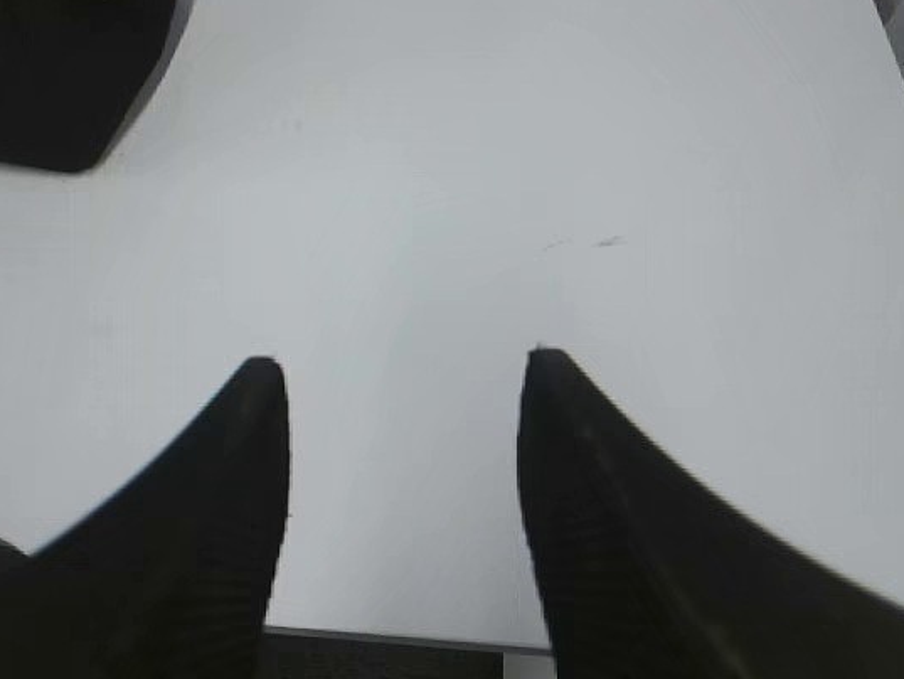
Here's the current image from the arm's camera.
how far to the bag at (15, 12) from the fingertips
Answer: Around 28.6 cm to the bag at (15, 12).
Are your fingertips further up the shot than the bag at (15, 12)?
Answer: No.
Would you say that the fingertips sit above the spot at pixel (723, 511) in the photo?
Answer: Yes.
